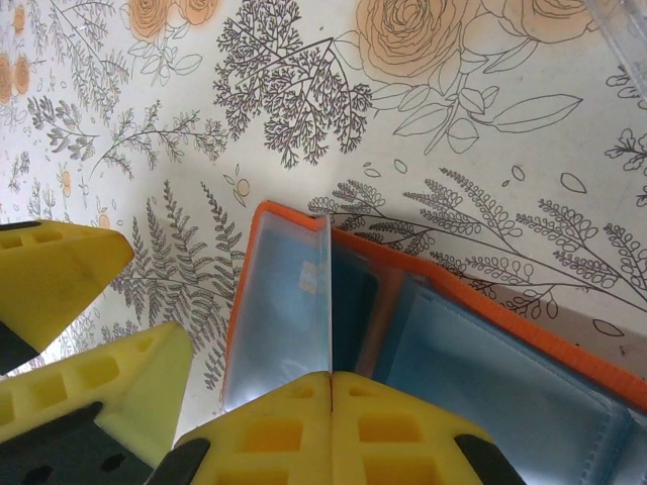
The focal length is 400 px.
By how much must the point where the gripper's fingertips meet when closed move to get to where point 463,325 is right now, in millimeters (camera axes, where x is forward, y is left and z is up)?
(19, -38, 12)

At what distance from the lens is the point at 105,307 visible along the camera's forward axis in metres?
0.249

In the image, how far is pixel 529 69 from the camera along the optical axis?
0.336 ft

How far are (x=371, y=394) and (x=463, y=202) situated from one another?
6.4 centimetres

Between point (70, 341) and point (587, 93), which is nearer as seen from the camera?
point (587, 93)

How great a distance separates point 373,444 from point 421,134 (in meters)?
0.090

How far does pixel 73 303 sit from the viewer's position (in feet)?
0.567

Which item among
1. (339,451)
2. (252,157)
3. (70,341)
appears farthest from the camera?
(70,341)

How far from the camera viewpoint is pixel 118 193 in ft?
0.748

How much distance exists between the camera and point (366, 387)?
81mm

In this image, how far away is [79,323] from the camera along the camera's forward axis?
0.274 metres

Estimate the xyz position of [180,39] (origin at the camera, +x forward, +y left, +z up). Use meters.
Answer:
(0.184, 0.069, 0.095)

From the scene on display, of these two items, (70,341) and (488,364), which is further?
(70,341)

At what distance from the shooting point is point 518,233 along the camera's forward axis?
10.7 centimetres

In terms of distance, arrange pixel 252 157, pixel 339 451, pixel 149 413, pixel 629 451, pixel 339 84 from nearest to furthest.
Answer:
pixel 339 451 → pixel 629 451 → pixel 149 413 → pixel 339 84 → pixel 252 157

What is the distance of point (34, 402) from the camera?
9.8 centimetres

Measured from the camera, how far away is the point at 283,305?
15.1 cm

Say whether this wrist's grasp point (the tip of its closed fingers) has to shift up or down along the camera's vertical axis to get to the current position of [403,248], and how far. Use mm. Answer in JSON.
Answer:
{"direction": "up", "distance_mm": 34}

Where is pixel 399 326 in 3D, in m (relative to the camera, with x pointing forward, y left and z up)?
(0.126, -0.023, -0.027)

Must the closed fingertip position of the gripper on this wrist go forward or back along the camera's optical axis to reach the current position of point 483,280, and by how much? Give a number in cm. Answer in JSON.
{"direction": "forward", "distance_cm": 2.0}

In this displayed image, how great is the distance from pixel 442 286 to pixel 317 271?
0.044m

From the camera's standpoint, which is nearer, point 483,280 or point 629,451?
point 629,451

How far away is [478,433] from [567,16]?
99 mm

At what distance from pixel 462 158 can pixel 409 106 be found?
24 mm

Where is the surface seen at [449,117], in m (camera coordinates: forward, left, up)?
(0.115, -0.036, 0.037)

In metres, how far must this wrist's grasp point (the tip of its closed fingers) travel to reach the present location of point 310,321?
0.050

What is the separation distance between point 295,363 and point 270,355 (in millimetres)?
14
